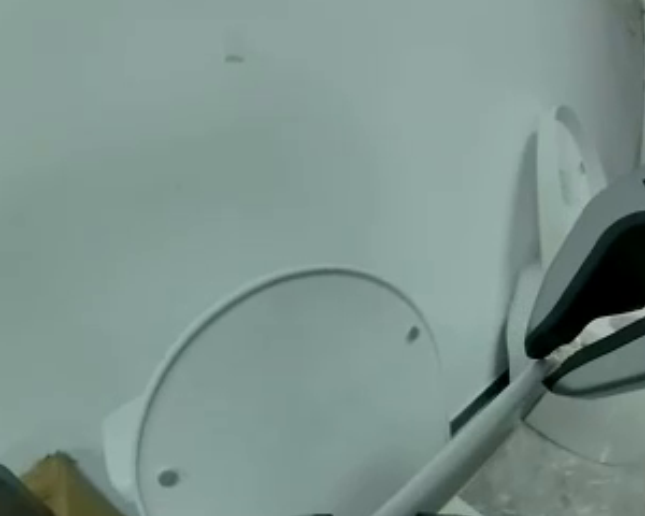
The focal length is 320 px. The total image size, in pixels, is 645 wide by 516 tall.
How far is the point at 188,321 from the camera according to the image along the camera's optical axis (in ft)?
1.453

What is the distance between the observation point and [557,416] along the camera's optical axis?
31.79 inches

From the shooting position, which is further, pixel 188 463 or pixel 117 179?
pixel 117 179

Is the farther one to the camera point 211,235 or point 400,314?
point 211,235

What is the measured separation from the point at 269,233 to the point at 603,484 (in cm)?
117.1

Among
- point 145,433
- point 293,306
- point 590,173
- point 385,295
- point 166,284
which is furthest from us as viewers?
point 590,173

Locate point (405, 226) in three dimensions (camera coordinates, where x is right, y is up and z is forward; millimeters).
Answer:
(162, 66, 649)

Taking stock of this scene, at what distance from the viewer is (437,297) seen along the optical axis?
0.747 meters

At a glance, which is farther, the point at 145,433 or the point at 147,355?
the point at 147,355

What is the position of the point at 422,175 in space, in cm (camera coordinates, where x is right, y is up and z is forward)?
(19.5, 17.3, 65.5)

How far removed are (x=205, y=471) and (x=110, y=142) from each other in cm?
37.5

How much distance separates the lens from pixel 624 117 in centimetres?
158.5

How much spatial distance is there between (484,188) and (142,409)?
84.0cm

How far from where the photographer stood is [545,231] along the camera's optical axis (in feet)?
2.595

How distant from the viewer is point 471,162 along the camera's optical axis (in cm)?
74.0

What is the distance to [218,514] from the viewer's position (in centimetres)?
23.0

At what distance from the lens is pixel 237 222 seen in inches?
18.46

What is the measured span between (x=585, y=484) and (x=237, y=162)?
122.2 cm

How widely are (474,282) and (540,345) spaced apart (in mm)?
758

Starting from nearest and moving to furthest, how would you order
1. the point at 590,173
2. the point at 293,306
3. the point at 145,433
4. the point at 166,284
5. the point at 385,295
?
the point at 145,433 → the point at 293,306 → the point at 385,295 → the point at 166,284 → the point at 590,173

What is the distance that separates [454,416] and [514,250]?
0.587m

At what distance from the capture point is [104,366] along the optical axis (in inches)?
15.09

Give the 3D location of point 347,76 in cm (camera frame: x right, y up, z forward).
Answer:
(3.3, 29.6, 52.9)
